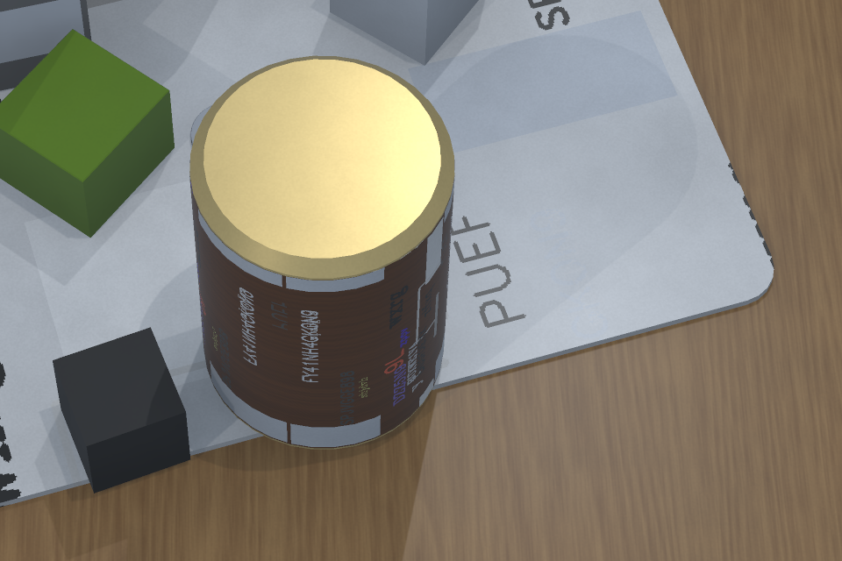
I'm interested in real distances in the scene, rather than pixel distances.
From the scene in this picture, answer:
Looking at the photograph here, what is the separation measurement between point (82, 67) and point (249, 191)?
0.438ft

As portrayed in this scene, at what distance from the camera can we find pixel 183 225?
926 mm

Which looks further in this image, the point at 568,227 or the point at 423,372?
the point at 568,227

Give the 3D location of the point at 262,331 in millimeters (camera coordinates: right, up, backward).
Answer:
(-45, -15, -827)

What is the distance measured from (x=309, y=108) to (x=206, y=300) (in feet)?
0.226

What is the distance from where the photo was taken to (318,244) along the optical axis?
31.30 inches

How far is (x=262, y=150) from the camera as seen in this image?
810mm

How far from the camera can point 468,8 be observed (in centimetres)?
96.9

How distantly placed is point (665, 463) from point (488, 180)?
4.46 inches

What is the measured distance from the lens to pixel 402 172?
2.649ft

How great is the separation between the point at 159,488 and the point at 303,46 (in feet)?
0.547

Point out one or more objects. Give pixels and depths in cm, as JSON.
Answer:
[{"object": "cube", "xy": [122, 409], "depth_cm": 85.7}]

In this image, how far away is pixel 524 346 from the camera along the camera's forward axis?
2.974ft

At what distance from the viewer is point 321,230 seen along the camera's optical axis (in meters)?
0.797

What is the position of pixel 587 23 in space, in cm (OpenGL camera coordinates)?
(5.5, 8.6, -97.0)

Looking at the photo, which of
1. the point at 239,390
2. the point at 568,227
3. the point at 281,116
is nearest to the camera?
the point at 281,116

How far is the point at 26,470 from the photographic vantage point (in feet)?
2.889

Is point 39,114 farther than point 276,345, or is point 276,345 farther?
point 39,114
